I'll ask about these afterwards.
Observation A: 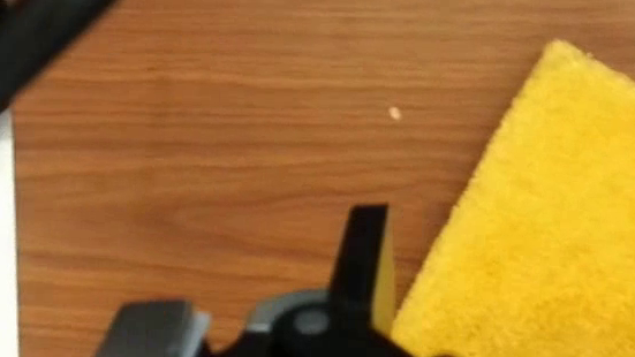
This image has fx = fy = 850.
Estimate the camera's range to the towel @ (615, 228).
roughly 35.5 cm

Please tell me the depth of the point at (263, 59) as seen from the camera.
roughly 42.0 cm

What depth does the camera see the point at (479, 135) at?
roughly 39.3 cm

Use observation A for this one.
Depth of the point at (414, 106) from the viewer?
roughly 40.0 cm

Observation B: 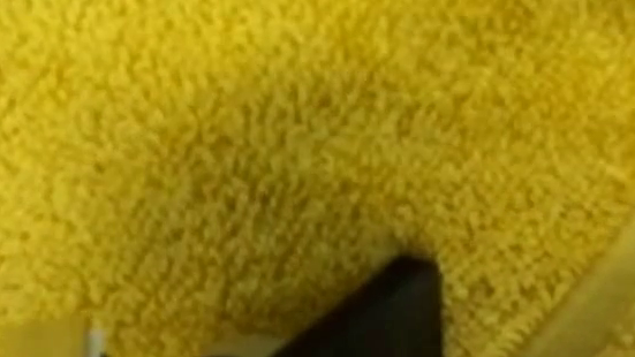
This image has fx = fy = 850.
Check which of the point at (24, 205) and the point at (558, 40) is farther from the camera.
the point at (24, 205)

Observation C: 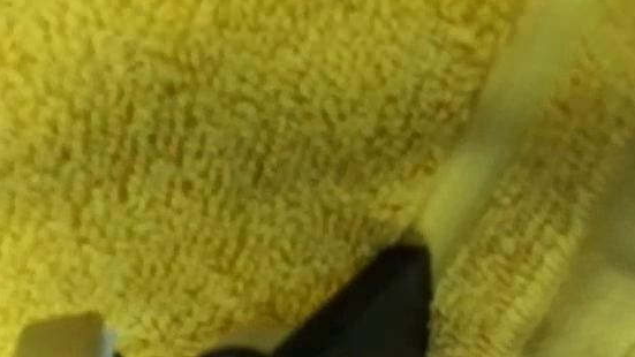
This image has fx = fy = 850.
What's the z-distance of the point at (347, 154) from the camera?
roughly 14.9 cm

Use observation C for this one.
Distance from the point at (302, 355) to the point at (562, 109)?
roughly 6.0 cm

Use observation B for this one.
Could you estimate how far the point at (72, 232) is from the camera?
roughly 15.9 cm

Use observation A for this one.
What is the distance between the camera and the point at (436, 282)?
roughly 38.6 cm

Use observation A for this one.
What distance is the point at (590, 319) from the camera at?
roughly 36.2 cm

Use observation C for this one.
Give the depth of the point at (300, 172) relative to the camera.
roughly 15.1 cm

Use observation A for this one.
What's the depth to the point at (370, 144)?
roughly 40.9 cm

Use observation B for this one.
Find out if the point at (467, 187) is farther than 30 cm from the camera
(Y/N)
N

